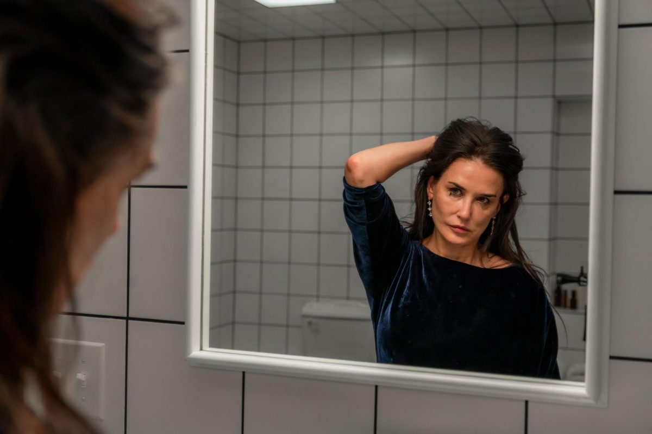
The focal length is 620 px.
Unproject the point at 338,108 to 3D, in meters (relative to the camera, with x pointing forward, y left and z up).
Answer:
(0.97, -0.02, 0.17)

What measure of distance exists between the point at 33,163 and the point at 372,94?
64 centimetres

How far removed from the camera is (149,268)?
1107 mm

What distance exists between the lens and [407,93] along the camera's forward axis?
3.03 feet

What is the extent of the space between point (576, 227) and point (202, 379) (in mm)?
663

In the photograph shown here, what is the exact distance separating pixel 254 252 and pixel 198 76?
1.02 ft

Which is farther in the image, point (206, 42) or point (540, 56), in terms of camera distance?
point (206, 42)

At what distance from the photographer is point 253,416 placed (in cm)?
105

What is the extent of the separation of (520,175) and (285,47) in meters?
0.42

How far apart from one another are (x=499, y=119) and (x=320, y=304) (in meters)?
0.39

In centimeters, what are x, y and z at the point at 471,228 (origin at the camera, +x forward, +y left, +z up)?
(91, -21, -2)

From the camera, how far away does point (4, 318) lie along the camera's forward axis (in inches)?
15.6

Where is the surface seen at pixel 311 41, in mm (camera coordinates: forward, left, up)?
(983, 24, 280)

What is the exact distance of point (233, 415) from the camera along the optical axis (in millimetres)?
1062

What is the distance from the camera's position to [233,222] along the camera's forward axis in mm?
1042

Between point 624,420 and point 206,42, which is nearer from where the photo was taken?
point 624,420

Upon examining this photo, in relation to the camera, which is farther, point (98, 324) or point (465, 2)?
point (98, 324)

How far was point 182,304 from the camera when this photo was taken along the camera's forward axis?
108 centimetres

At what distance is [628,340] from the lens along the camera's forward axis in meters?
0.86

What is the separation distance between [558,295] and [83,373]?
847mm

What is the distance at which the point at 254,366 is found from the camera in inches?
40.0
